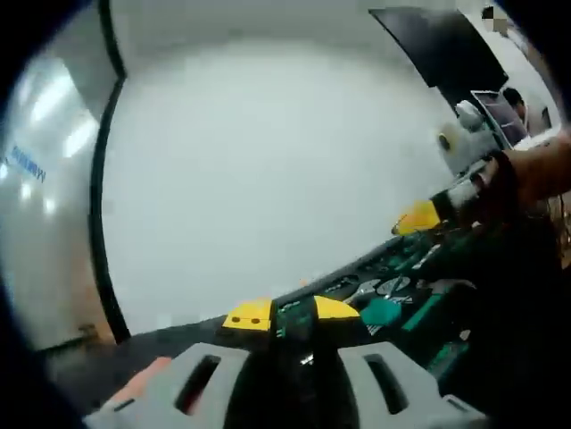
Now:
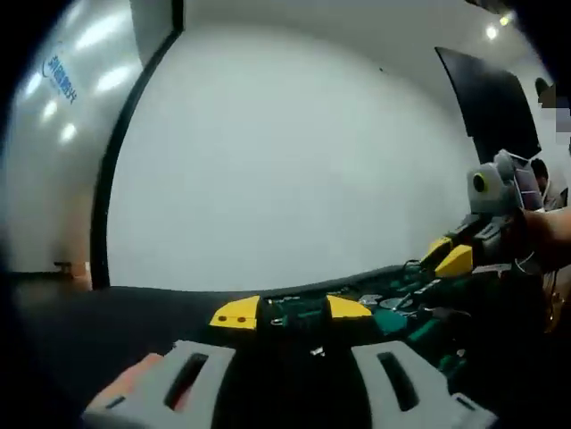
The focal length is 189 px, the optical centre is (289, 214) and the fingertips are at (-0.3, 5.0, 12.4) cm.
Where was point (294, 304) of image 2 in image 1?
[292, 311]
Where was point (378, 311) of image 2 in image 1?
[373, 300]
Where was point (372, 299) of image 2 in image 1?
[370, 287]
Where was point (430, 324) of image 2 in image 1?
[429, 304]
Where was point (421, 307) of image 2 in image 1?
[420, 284]
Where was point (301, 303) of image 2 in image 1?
[298, 309]
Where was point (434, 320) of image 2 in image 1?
[434, 297]
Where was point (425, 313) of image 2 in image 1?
[423, 292]
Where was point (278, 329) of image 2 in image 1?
[280, 339]
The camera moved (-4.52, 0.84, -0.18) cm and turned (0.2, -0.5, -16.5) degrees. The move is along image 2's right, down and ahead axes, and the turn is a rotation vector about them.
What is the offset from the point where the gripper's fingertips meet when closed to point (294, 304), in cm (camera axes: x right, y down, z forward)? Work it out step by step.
Match in image 1: (292, 311)
Lens distortion: too large to triangulate
Depth by eye ~ 30.7 cm
Right of the camera ~ 1.0 cm
Down from the camera ~ 15.8 cm
From the fingertips = (right, down, depth) - fingertips = (1.0, 15.8, 30.7) - (-0.3, 5.0, 12.4) = (1.3, 10.8, 18.3) cm
Would the fingertips close on that exact spot? no
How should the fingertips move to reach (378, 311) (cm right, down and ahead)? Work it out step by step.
Match in image 1: (373, 300)
Lens distortion: too large to triangulate
Depth by eye ~ 21.4 cm
Right of the camera ~ 12.3 cm
Down from the camera ~ 13.3 cm
From the fingertips = (right, down, depth) - fingertips = (12.3, 13.3, 21.4) - (-0.3, 5.0, 12.4) = (12.6, 8.3, 9.0) cm
Would the fingertips close on that exact spot? no
